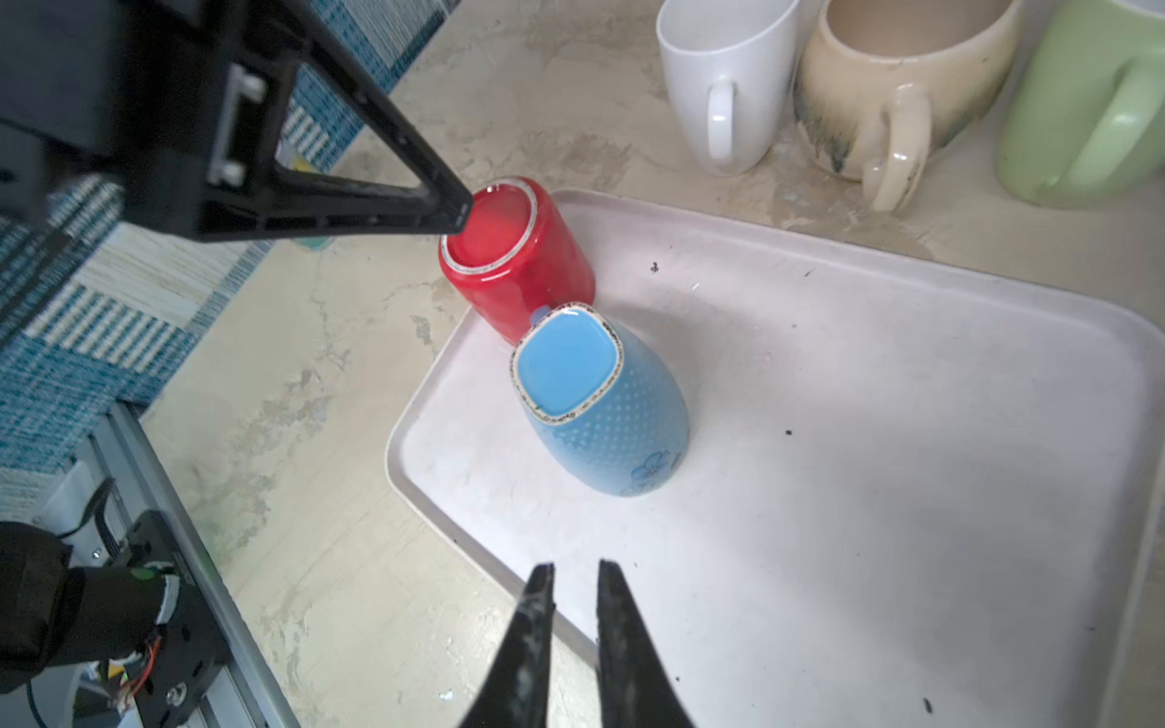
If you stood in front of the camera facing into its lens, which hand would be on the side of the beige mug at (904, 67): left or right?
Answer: left
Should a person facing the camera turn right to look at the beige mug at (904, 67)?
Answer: no
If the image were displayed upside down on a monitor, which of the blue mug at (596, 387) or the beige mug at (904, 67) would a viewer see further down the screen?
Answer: the beige mug
